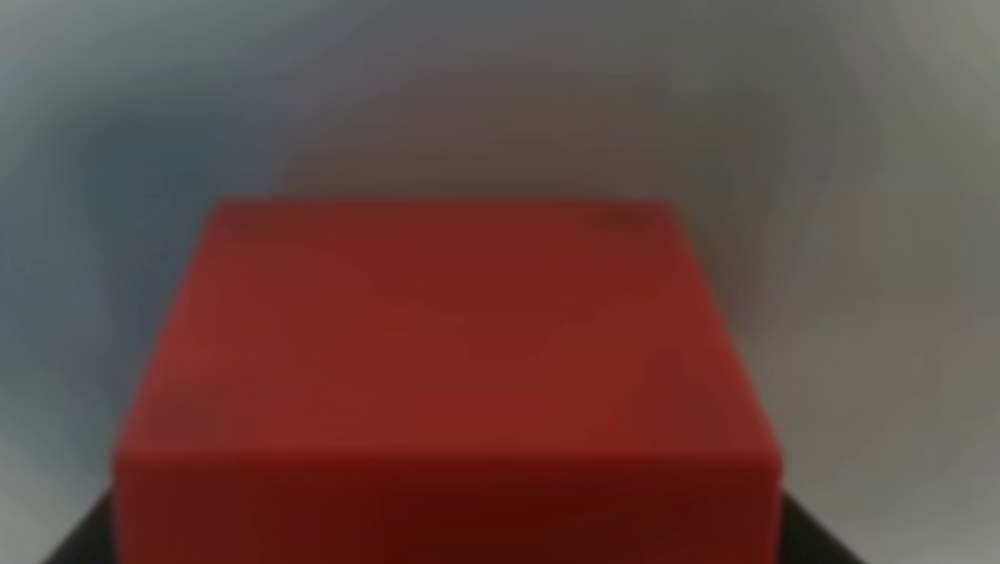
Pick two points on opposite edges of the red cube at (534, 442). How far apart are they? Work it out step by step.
Real size ≈ 4.3 cm
Opposite edges: (119, 442), (775, 442)
Size in the image = 775 - 119 = 656 px
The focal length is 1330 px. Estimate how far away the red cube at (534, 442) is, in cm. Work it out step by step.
Depth = focal length · real size / size in the image = 1330 · 4.3 / 656 = 8.7 cm
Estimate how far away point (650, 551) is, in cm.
8.8
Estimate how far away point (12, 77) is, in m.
0.118
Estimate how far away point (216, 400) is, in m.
0.092
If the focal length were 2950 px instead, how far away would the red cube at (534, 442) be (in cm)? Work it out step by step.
Depth = focal length · real size / size in the image = 2950 · 4.3 / 656 = 19.3 cm
